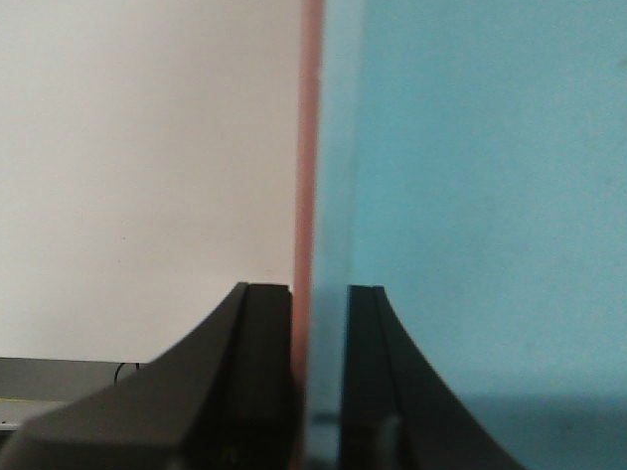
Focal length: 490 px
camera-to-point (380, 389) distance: 8 cm.
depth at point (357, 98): 21 cm.
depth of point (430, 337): 22 cm.
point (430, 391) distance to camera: 8 cm.
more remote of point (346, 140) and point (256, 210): Point (256, 210).
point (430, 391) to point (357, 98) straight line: 15 cm.
